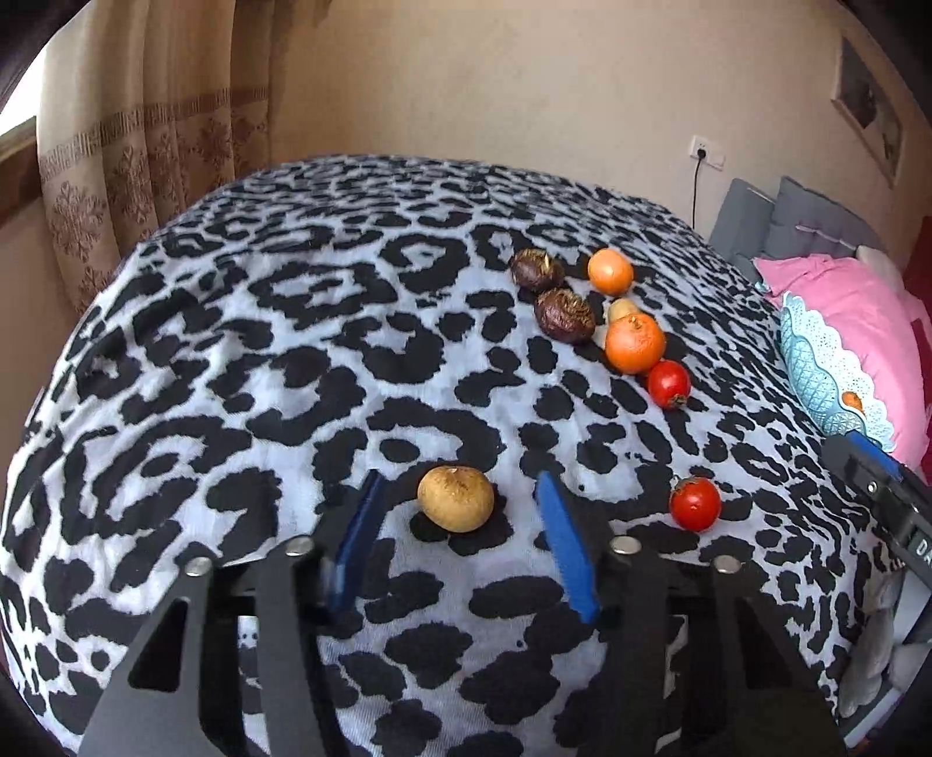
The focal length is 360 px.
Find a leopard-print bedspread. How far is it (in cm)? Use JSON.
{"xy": [331, 319], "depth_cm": 19.9}
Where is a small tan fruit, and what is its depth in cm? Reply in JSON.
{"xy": [454, 495], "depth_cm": 12.1}
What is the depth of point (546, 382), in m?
0.193
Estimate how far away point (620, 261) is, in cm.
25.8
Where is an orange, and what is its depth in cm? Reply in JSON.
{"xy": [610, 269], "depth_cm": 25.8}
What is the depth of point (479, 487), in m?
0.125
